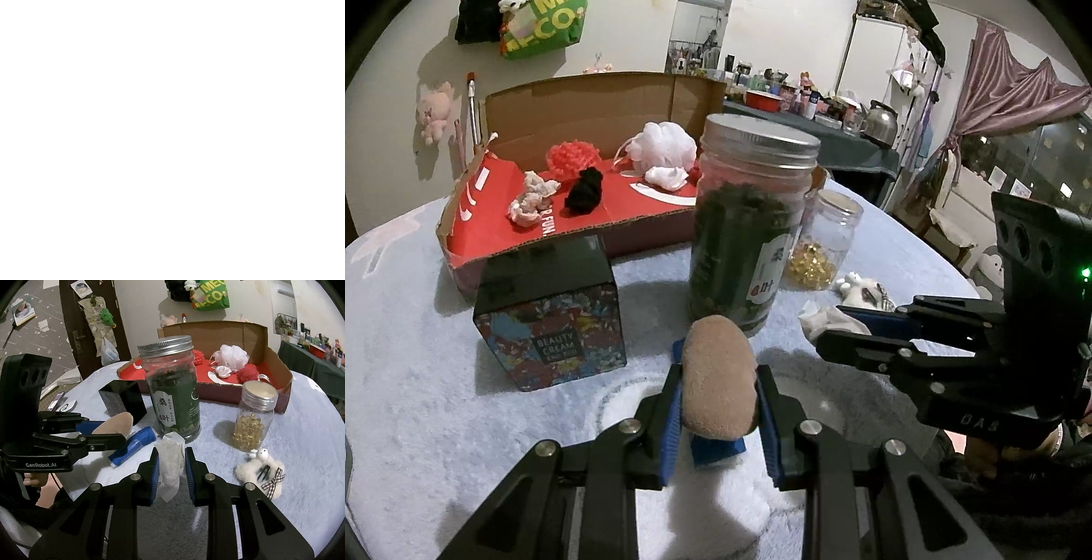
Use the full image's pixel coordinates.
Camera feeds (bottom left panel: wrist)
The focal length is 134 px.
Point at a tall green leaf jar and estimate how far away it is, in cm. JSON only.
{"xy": [174, 392], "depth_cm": 12.8}
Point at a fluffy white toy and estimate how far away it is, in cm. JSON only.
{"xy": [262, 471], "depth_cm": 10.9}
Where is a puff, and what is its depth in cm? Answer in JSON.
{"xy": [116, 423], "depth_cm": 14.9}
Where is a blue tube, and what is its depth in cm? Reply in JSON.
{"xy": [134, 447], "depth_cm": 16.7}
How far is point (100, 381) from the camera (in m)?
0.449
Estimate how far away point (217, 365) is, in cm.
34.4
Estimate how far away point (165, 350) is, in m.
0.104
